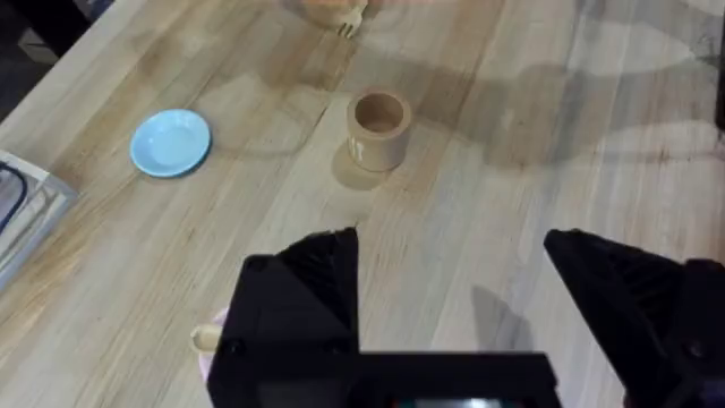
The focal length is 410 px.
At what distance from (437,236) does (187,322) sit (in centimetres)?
23.1

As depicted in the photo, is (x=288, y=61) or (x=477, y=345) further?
(x=288, y=61)

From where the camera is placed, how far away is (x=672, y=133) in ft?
1.38

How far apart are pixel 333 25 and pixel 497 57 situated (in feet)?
0.64

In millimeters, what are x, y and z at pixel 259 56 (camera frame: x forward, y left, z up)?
(474, 114, 175)

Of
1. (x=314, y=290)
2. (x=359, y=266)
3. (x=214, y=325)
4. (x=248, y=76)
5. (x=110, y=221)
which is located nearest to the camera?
(x=314, y=290)

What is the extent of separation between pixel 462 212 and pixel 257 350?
0.31m

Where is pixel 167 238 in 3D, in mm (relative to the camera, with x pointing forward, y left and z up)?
(382, 178, -28)

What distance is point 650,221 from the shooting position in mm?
380

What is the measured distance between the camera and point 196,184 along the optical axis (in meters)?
0.41

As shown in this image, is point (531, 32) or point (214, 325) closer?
point (214, 325)

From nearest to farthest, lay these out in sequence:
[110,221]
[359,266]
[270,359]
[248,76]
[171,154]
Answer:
[270,359] < [359,266] < [110,221] < [171,154] < [248,76]

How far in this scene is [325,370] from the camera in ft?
0.32

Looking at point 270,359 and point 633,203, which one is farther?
point 633,203

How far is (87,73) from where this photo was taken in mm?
469

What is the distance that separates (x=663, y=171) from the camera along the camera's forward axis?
402mm

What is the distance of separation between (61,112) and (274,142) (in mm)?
239

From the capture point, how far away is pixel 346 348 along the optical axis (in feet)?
0.34

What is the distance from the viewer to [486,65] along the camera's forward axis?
46.2cm

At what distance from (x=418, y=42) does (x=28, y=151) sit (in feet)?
1.42

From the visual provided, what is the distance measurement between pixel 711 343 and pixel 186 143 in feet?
1.40

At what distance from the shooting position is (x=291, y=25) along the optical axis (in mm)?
493

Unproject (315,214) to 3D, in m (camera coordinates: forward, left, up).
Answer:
(0.390, 0.041, -0.006)
